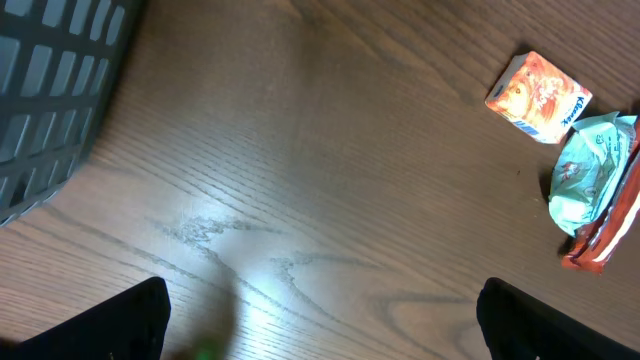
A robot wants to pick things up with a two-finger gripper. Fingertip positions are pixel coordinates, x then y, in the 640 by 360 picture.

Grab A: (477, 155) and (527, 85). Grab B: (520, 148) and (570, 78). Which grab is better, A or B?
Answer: B

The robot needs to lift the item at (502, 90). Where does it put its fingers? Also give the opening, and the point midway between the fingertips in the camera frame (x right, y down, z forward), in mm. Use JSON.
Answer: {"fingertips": [[508, 145], [564, 65]], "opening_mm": 87, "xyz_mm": [201, -70, 304]}

